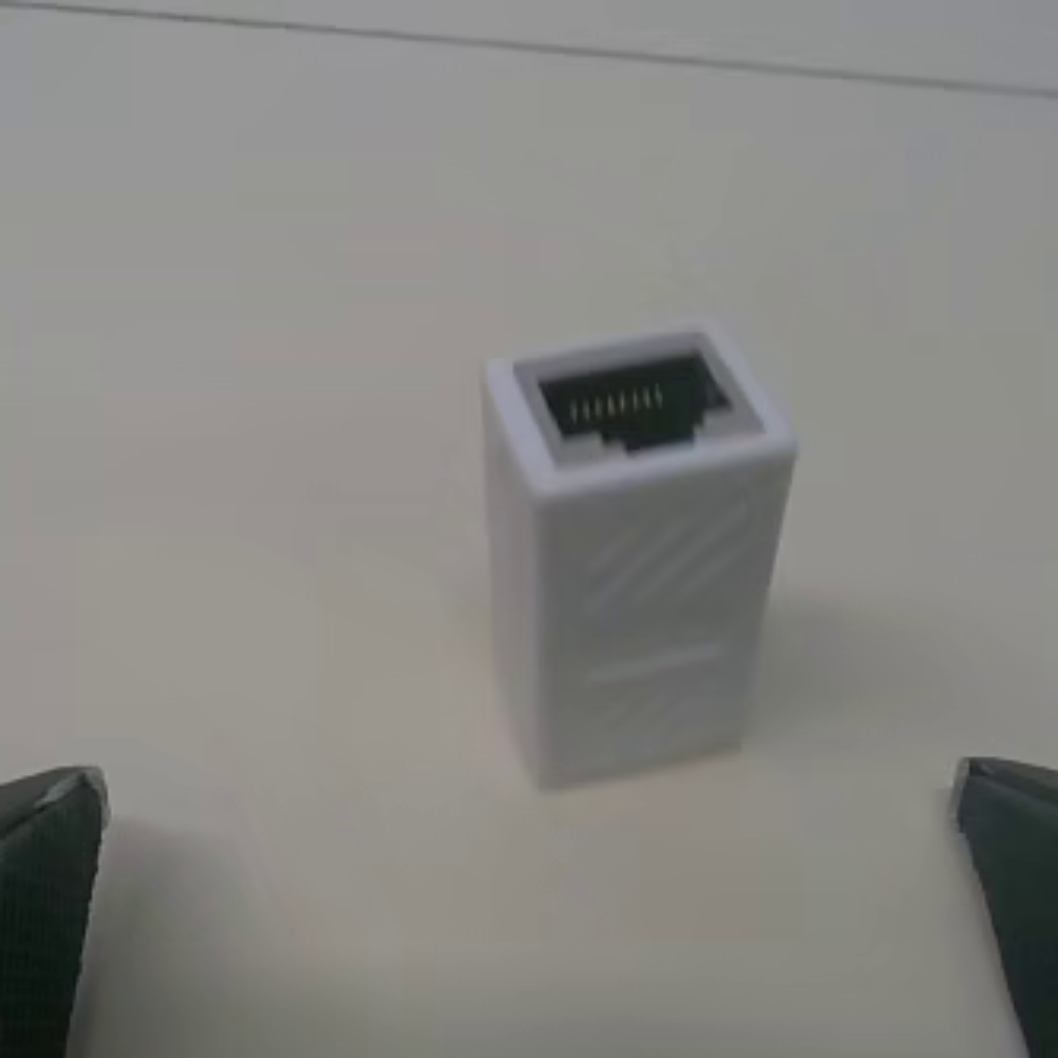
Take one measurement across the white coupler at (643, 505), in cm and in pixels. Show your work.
Real size ~ 4.1 cm
Endpoints: (634, 337), (657, 767)
Size in pixels = sqrt((657 - 634)**2 + (767 - 337)**2) = 431 px
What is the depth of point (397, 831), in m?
0.118
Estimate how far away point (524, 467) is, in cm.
9.6
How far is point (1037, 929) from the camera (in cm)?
8.8
